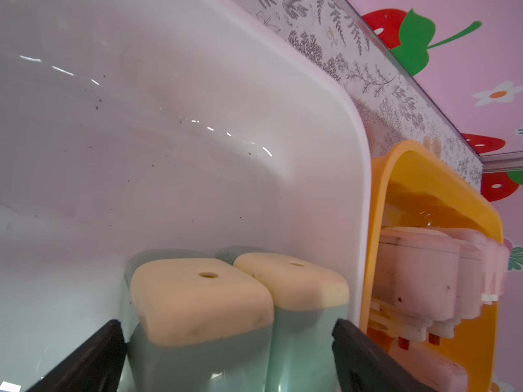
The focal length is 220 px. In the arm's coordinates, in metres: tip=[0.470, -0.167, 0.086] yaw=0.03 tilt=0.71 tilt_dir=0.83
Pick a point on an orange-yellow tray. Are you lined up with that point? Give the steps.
Orange-yellow tray: at (419, 193)
Going straight down, the gripper lands at: (231, 326)
Gap right in the image ≈ 0.262 m
Gap up in the image ≈ 0.062 m
Image right, in the arm's axes = (cos(yaw), sin(yaw)) = (cos(0.03), sin(0.03)) = (1.000, 0.030)
Image up, in the arm's axes = (-sin(yaw), cos(yaw)) = (-0.030, 1.000)
Move = gap right * image right + gap up * image up = 0.262 * (1.000, 0.030) + 0.062 * (-0.030, 1.000) = (0.260, 0.070) m
Target = tip + move = (0.470, -0.167) + (0.260, 0.070) = (0.730, -0.097) m
Distance to move = sqrt(0.260^2 + 0.070^2) = 0.269 m
Lined up (within 0.02 m)? 0.269 >= 0.02, so no
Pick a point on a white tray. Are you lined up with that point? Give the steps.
White tray: at (64, 185)
Going straight down, the gripper lands at: (231, 326)
Gap right in the image ≈ -0.066 m
Gap up in the image ≈ 0.060 m
Image right, in the arm's axes = (cos(yaw), sin(yaw)) = (cos(0.03), sin(0.03)) = (1.000, 0.030)
Image up, in the arm's axes = (-sin(yaw), cos(yaw)) = (-0.030, 1.000)
Move = gap right * image right + gap up * image up = -0.066 * (1.000, 0.030) + 0.060 * (-0.030, 1.000) = (-0.068, 0.058) m
Target = tip + move = (0.470, -0.167) + (-0.068, 0.058) = (0.402, -0.109) m
Distance to move = sqrt((-0.068)^2 + 0.058^2) = 0.089 m
Lined up (within 0.02 m)? 0.089 >= 0.02, so no
